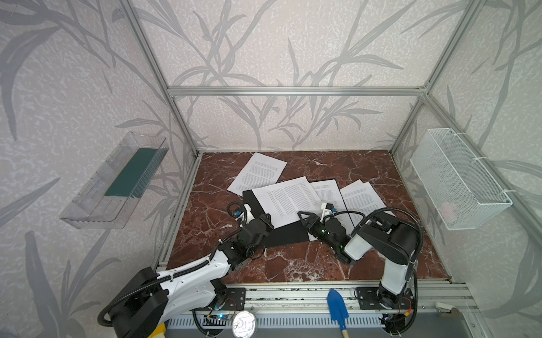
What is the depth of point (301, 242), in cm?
89.4
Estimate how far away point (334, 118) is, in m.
1.117
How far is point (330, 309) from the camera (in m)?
0.732
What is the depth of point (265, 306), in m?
0.746
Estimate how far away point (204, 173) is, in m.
1.133
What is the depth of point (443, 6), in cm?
74.4
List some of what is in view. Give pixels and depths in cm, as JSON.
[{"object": "small white beige clip", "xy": [441, 307], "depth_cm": 72.2}]
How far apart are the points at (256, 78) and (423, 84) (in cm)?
76.4
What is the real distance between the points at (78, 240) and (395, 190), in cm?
125.2
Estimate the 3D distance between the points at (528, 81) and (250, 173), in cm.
107.4
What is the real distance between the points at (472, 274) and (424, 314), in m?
0.236
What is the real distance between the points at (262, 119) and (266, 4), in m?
0.493
